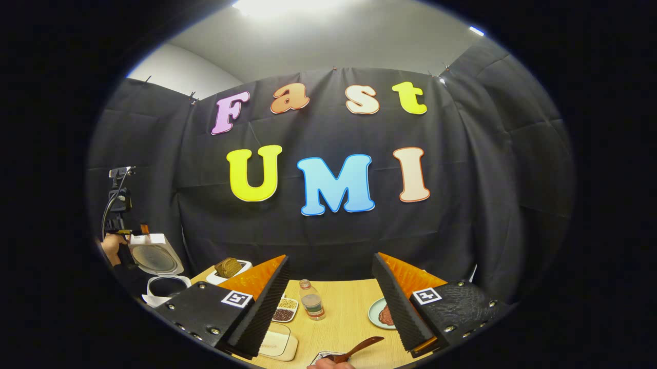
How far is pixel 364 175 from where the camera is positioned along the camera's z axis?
0.745m

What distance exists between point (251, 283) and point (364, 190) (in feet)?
2.267

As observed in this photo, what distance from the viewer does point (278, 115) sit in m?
0.812

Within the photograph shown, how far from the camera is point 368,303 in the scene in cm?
44.4

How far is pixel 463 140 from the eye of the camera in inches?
24.98

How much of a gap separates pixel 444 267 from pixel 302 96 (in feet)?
4.358

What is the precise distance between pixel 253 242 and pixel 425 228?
2.931ft

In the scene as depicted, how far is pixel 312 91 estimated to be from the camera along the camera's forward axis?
801 mm

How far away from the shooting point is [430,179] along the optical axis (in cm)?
70.0

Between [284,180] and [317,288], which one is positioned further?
[284,180]

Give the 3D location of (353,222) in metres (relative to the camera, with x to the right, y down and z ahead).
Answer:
(0.107, 0.182, 0.736)

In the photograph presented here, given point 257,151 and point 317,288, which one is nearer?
point 317,288

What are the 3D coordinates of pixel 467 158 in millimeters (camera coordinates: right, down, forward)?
(713, -170, 625)

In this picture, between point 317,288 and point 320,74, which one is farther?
point 320,74

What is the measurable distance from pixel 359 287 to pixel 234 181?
2.807 feet

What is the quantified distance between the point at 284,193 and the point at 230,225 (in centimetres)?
40.0

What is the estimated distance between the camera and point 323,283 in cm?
62.0

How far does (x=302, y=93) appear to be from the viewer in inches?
31.91

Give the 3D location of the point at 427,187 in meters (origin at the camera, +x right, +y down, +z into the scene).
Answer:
(0.469, 0.000, 0.700)

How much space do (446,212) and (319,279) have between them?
758 mm

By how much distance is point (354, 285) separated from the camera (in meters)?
0.582
